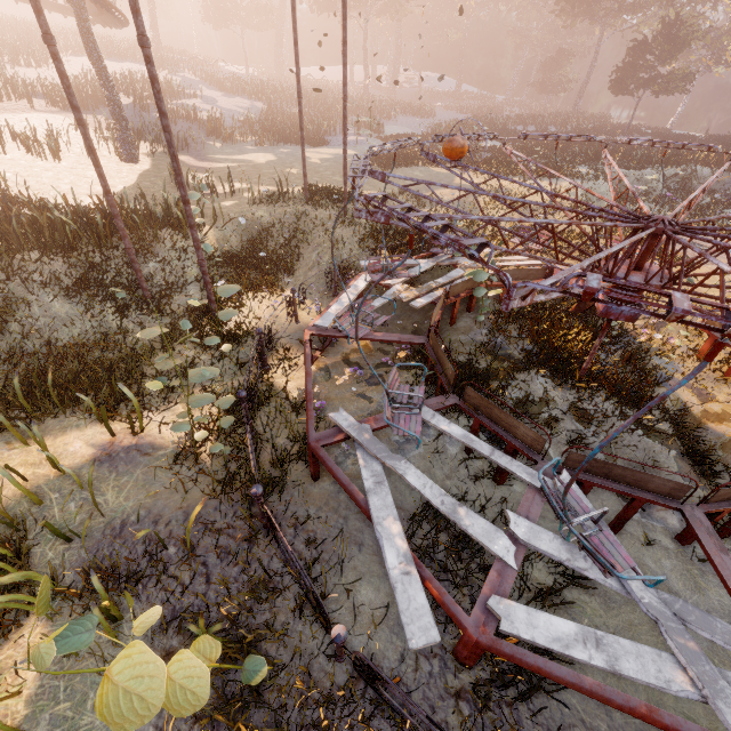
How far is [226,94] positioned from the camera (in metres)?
36.3

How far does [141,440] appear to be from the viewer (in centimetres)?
673

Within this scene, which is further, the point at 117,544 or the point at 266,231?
the point at 266,231

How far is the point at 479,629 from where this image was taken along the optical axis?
375 centimetres

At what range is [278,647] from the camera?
4.27m

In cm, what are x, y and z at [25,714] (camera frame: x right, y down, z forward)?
(-358, 367, 385)

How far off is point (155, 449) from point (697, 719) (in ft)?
27.4

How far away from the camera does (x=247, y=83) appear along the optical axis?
125 ft

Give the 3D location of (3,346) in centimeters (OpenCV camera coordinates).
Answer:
(-848, -44, 858)

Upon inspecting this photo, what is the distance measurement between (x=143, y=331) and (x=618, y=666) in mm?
7438

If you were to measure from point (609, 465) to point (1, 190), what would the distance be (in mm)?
20171

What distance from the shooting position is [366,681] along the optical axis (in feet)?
13.0

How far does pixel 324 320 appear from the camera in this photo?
26.9 feet

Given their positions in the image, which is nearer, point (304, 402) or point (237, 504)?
point (237, 504)

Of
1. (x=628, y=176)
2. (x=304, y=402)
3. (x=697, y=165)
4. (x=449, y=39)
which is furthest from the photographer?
(x=449, y=39)

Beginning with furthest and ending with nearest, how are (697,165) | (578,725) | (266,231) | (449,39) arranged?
(449,39), (697,165), (266,231), (578,725)

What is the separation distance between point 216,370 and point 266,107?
37591 mm

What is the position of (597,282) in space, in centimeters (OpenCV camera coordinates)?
(156, -55, 245)

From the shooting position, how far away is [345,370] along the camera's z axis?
875 cm

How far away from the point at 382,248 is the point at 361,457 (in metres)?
8.47

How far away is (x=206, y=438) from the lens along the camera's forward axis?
704cm

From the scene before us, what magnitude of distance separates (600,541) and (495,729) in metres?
2.24

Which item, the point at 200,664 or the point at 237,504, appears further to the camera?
the point at 237,504
